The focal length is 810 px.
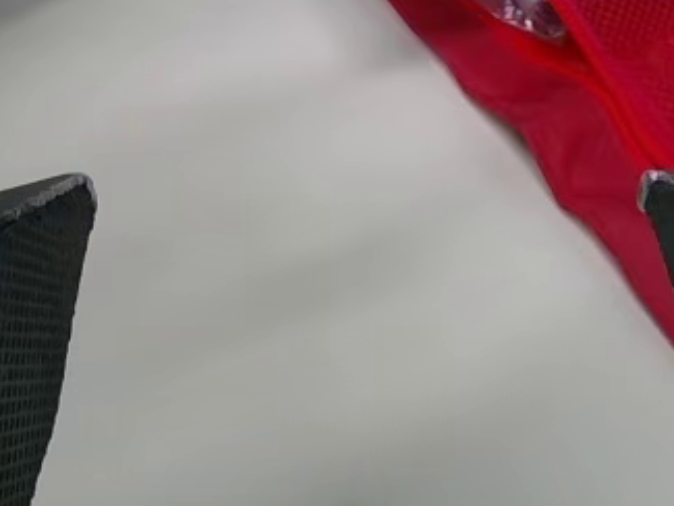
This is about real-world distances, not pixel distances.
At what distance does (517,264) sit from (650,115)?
0.085 meters

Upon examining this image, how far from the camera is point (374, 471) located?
9.02 inches

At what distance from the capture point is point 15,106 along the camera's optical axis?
0.285 metres

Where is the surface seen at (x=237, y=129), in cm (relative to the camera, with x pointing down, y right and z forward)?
(-4.5, -3.7, 28.9)

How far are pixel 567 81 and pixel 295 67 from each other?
104 mm

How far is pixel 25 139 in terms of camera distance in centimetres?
27.8

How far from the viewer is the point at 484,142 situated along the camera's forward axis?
0.980 feet

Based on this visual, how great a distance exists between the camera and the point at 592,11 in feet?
1.062

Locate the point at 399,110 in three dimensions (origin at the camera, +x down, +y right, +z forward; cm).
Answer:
(-5.4, 2.3, 30.3)

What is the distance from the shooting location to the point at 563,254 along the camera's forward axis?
0.903ft

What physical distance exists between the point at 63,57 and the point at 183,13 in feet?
0.174

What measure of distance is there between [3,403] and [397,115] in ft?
0.799

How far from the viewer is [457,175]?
0.289 meters

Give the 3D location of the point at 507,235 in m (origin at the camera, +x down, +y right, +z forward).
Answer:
(-0.007, 0.057, 0.276)

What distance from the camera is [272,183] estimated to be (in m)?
0.278

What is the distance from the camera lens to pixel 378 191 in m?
0.281

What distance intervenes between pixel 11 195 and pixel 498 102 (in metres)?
0.239

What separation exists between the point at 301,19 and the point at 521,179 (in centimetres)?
11.2
